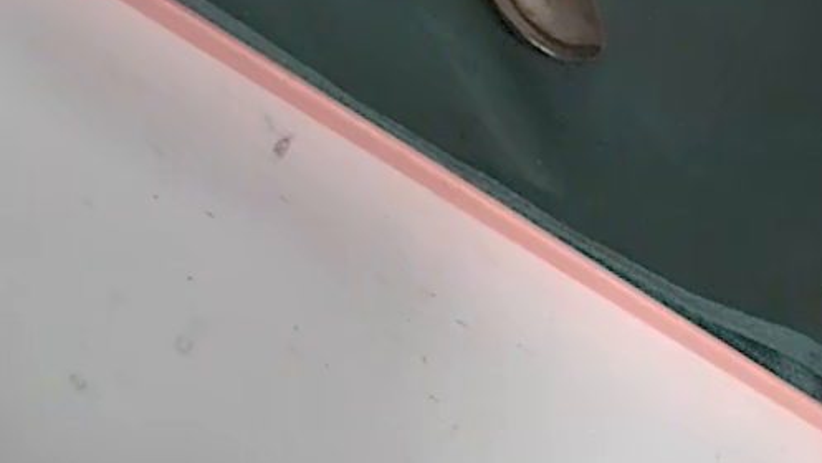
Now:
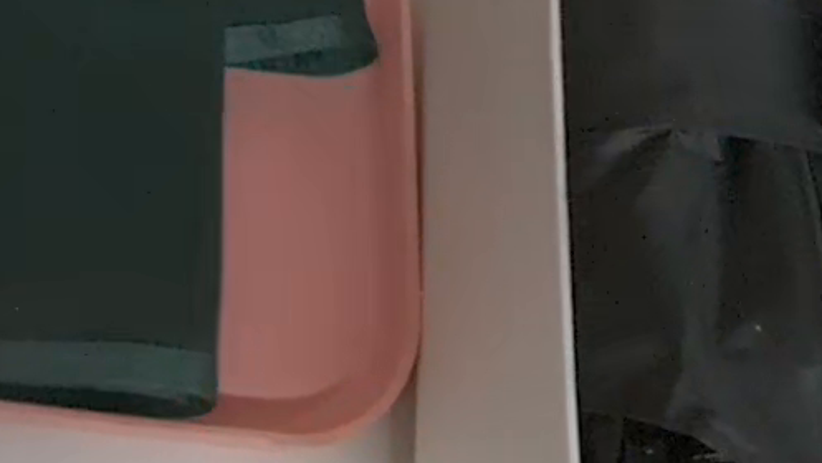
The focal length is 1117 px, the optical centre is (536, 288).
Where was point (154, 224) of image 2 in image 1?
[806, 263]
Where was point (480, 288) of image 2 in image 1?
out of view
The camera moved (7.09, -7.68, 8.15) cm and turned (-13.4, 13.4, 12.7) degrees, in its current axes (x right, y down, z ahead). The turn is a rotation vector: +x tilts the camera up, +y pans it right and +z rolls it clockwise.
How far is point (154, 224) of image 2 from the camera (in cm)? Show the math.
In image 1: (806, 263)
Lens distortion: small
With the camera's turn undone = (806, 263) rotated by (13.4, -13.4, -12.7) degrees = (504, -31)
Parallax in x = 504 - 154 = 350 px
Pixels from centre = 504 - 536 = -32 px
Depth = (focal length × move right - pixels from centre × move ahead) / parallax = (1117 × 7.09 - (-32) × 8.15) / 350 = (7919.53 - (-260.8)) / 350 = 8180.33 / 350 = 23.4 cm
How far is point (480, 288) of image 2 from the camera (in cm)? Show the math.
In image 1: out of view, so can't triangulate
Depth ≈ 24.3 cm
